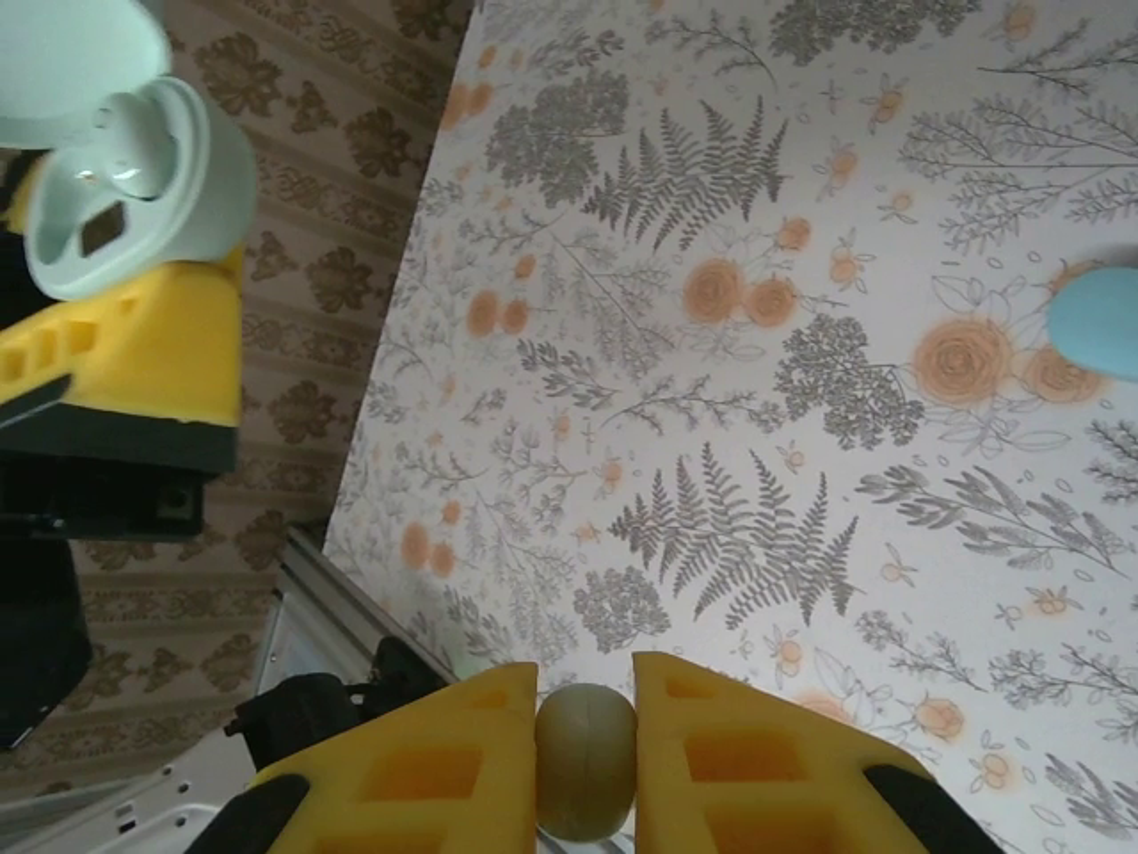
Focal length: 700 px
<question>What sign is the lid's horizontal offset from centre if leftward counts as positive, positive or negative?</question>
<answer>positive</answer>
<question>To centre the lid, which direction would be productive to pan, right or left?</question>
<answer>left</answer>
